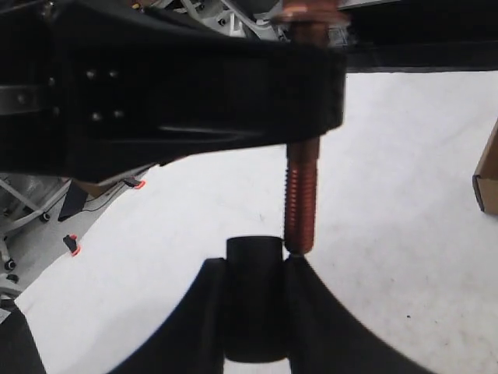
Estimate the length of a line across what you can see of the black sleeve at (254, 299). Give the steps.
True size ~ 1.5 cm
Edges: (228, 299), (283, 299)
Apparent size = 283 - 228 = 55 px
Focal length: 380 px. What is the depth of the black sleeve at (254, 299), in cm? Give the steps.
Distance from the camera = focal length * true size / apparent size = 380 * 1.5 / 55 = 10.4 cm
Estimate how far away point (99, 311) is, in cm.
50.5
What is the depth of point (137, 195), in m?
0.662
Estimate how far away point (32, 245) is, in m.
2.836
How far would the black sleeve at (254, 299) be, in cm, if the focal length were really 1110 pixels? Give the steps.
Distance from the camera = focal length * true size / apparent size = 1110 * 1.5 / 55 = 30.3 cm
